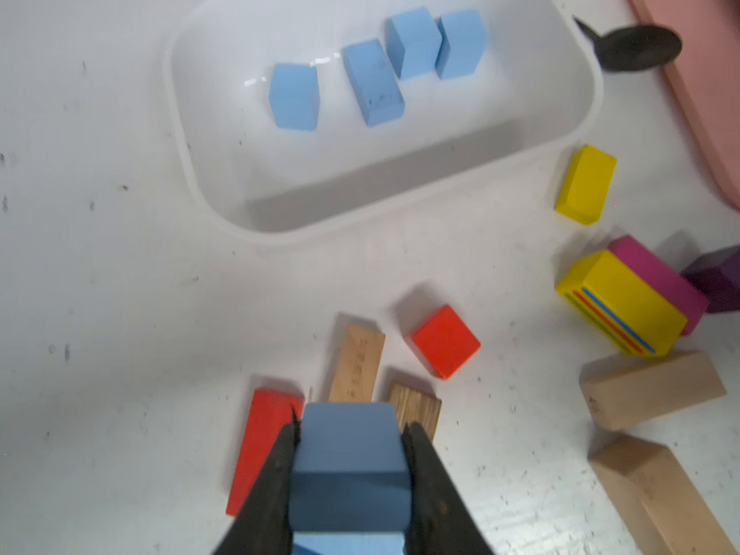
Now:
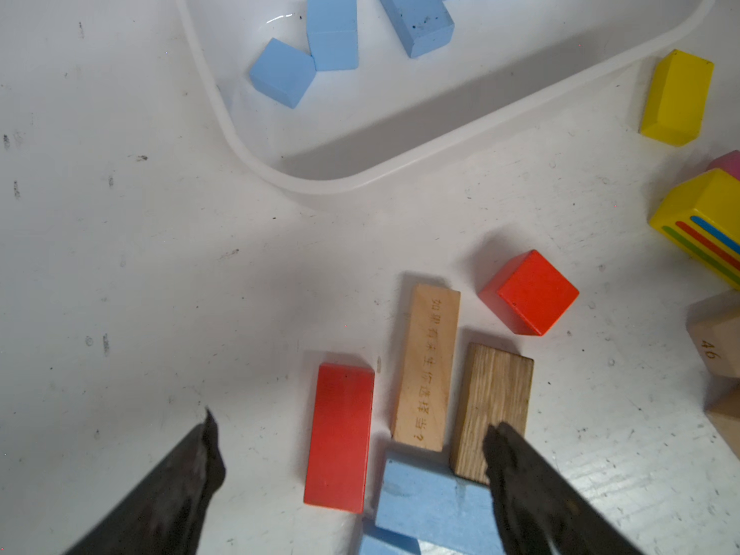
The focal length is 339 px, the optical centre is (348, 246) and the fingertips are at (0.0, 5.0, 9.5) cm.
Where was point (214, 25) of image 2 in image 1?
[192, 88]
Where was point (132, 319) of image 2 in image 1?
[95, 332]
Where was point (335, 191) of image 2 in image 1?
[277, 242]
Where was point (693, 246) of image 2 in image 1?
[587, 312]
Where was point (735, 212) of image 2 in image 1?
[616, 289]
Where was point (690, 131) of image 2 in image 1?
[593, 214]
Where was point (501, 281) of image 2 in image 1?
[417, 329]
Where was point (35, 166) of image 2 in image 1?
[25, 186]
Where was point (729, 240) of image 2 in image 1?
[611, 312]
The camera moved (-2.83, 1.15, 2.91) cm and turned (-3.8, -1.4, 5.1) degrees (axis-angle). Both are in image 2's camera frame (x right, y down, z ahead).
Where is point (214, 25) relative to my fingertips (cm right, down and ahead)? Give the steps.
Same point in image 1: (192, 88)
Lens distortion: small
Without the rotation = (192, 88) rotated by (3.8, 1.4, -5.1) degrees = (182, 76)
Shift in y = 76 - 25 = 51 px
Pixels from centre = 76 - 246 = -170 px
Depth = (focal length · move down - pixels from centre · move ahead) / shift = (339 · 1.15 - (-170) · 2.91) / 51 = (389.85 - (-494.7)) / 51 = 884.55 / 51 = 17.3 cm
Right of the camera ≈ -6.9 cm
Down from the camera ≈ -10.5 cm
Offset = (right, down, depth) - fingertips = (-6.9, -10.5, 17.3) - (0.0, 5.0, 9.5) = (-6.9, -15.5, 7.8) cm
Would closing now pinch that exact spot? no
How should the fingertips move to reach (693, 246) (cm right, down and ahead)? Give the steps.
Same point in image 1: (587, 312)
Lens distortion: small
Without the rotation = (587, 312) rotated by (3.8, 1.4, -5.1) degrees = (601, 268)
Shift in x = 601 - 693 = -92 px
Pixels from centre = 601 - 348 = 253 px
Depth = (focal length · move right - pixels from centre · move ahead) / shift = (339 · (-2.83) - 253 · 2.91) / (-92) = (-959.37 - 736.23) / (-92) = -1695.6 / (-92) = 18.4 cm
Right of the camera = (x - centre x) · depth / focal length = (693 - 348) · 18.4 / 339 = 18.7 cm
Down from the camera = (y - centre y) · depth / focal length = (246 - 246) · 18.4 / 339 = 0.0 cm
Offset = (right, down, depth) - fingertips = (18.7, 0.0, 18.4) - (0.0, 5.0, 9.5) = (18.7, -5.0, 8.9) cm
Would closing now pinch that exact spot? no
